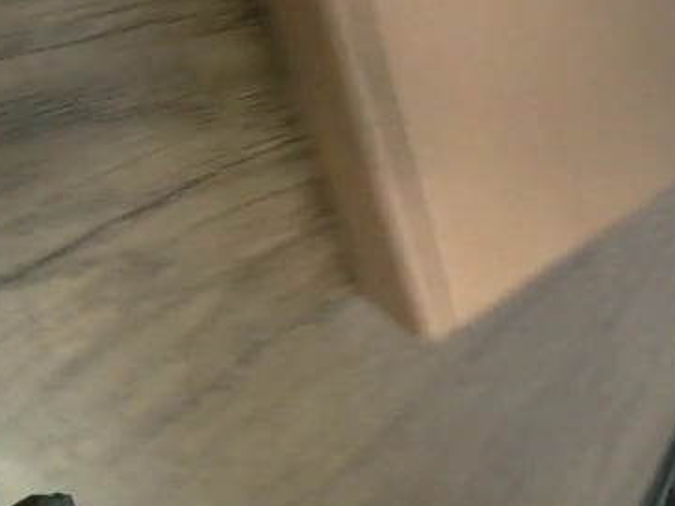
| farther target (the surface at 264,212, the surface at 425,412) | The surface at 425,412. |
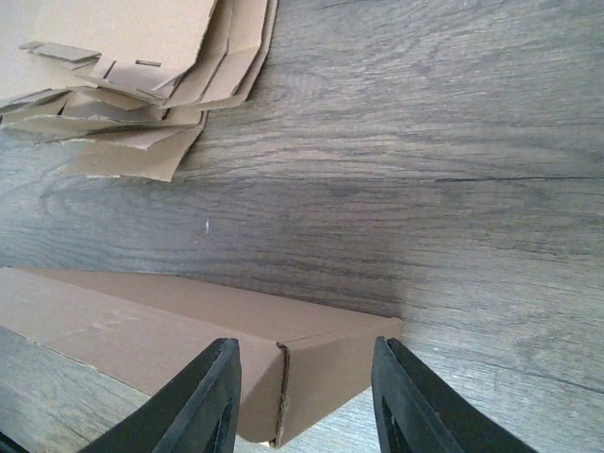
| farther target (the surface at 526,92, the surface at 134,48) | The surface at 134,48. |
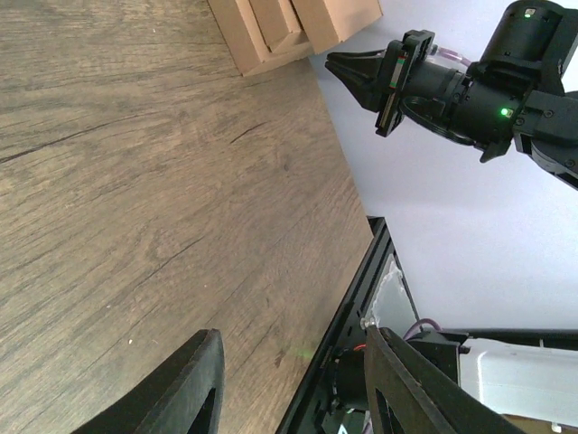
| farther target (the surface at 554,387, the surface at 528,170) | The surface at 528,170. |
